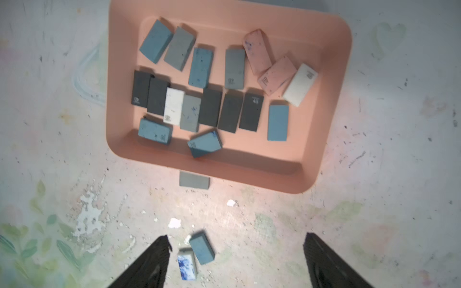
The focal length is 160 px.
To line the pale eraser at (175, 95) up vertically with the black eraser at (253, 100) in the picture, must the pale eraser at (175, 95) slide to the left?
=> no
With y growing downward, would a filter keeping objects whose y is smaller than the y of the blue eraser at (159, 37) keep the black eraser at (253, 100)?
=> no
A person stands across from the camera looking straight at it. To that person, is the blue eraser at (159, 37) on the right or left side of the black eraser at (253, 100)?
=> right
